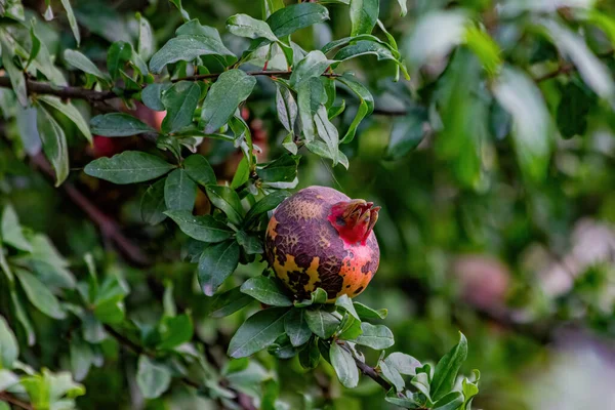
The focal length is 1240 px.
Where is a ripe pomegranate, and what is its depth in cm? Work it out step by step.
Position in the image: (323, 243)
Opposite edges: (269, 222), (378, 262)
Apparent span = sqrt((378 - 269)**2 + (262 - 222)**2) = 116 px
True span ~ 7.2 cm
Depth = focal length * true span / apparent span = 1240 * 7.2 / 116 = 77.0 cm
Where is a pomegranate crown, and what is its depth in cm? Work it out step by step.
Position in the image: (354, 219)
Opposite edges: (330, 221), (377, 217)
Apparent span = sqrt((377 - 330)**2 + (221 - 217)**2) = 47 px
True span ~ 2.9 cm
Depth = focal length * true span / apparent span = 1240 * 2.9 / 47 = 76.5 cm
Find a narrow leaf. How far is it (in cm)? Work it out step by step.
Position in the image: (128, 167)
Opposite edges: (84, 169), (173, 166)
Apparent span = sqrt((173 - 84)**2 + (169 - 166)**2) = 89 px
True span ~ 5.9 cm
Depth = focal length * true span / apparent span = 1240 * 5.9 / 89 = 82.2 cm
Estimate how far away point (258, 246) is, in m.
0.797
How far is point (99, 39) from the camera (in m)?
1.135
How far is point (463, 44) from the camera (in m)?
1.139
